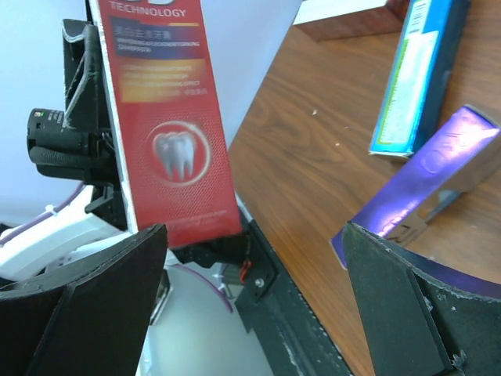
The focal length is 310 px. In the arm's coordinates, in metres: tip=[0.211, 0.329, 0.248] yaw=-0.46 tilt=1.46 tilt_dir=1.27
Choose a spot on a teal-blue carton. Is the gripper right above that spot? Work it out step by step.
Teal-blue carton: at (415, 78)
Going straight down, the gripper lands at: (471, 286)
Error right in the image: about 0.028 m, after correcting for the viewing angle (in raw pixels, the point is left of the landing spot)
Error up in the image: about 0.202 m
Image right, in the arm's axes = (cos(yaw), sin(yaw)) = (cos(-0.46), sin(-0.46)) = (0.896, -0.444)
Image up, in the arm's axes = (-sin(yaw), cos(yaw)) = (0.444, 0.896)
Move = error right * image right + error up * image up = 0.028 * (0.896, -0.444) + 0.202 * (0.444, 0.896) = (0.115, 0.169) m
New position = tip + move = (0.211, 0.329) + (0.115, 0.169) = (0.326, 0.498) m
Distance to move = sqrt(0.115^2 + 0.169^2) = 0.204 m
Lined up (within 0.02 m)? 0.204 >= 0.02, so no
